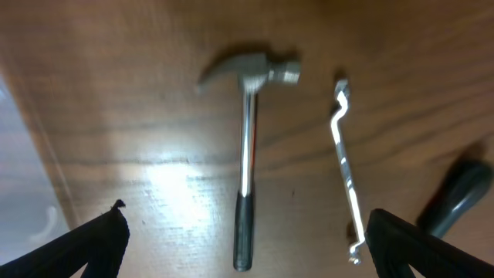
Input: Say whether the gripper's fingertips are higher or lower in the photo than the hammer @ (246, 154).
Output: lower
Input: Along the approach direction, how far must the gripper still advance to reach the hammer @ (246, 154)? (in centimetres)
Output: 9.7 cm
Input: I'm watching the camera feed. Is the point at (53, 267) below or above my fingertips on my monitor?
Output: below
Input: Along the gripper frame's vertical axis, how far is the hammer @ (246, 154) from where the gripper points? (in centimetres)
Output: down by 2.0 cm
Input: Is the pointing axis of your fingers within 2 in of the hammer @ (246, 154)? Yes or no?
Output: yes
